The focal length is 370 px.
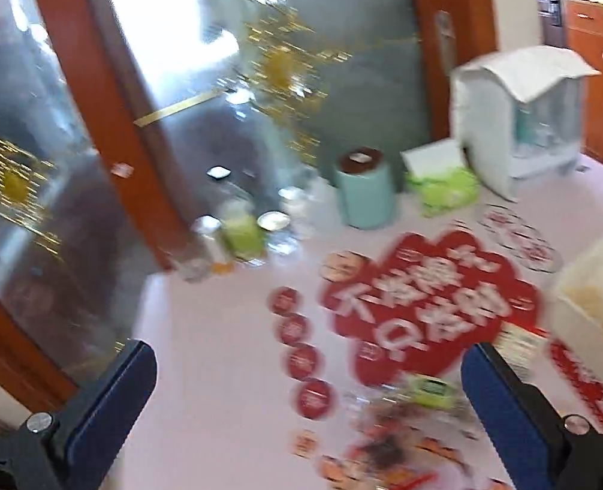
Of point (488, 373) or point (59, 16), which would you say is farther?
point (59, 16)

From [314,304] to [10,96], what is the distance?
2.415ft

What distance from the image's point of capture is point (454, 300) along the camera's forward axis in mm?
538

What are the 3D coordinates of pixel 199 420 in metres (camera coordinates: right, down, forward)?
(-0.149, 0.255, 0.480)

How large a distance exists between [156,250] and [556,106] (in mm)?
892

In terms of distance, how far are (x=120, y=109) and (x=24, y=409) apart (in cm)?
112.2

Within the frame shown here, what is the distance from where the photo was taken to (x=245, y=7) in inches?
21.76

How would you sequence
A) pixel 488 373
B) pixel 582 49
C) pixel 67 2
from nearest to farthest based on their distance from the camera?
pixel 488 373
pixel 67 2
pixel 582 49

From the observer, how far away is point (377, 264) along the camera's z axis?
648 millimetres

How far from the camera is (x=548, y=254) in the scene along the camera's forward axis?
0.548 metres

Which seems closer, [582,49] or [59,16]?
[59,16]

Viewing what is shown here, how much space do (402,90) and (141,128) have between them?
53.3cm

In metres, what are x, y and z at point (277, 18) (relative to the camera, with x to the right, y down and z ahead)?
(-0.045, -0.408, 0.575)

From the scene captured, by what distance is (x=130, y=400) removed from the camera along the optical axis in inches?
3.49

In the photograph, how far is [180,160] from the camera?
27.00 inches

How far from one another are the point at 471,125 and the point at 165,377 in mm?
754

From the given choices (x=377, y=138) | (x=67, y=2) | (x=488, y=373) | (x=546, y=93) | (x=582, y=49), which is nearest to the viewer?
(x=488, y=373)

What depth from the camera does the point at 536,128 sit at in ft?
1.955

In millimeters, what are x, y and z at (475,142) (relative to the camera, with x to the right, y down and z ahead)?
(363, -213, 688)

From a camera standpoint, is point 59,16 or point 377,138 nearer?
point 59,16

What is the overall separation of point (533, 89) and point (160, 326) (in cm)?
81.0

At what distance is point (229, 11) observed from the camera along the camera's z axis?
0.551m

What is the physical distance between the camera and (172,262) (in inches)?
27.81
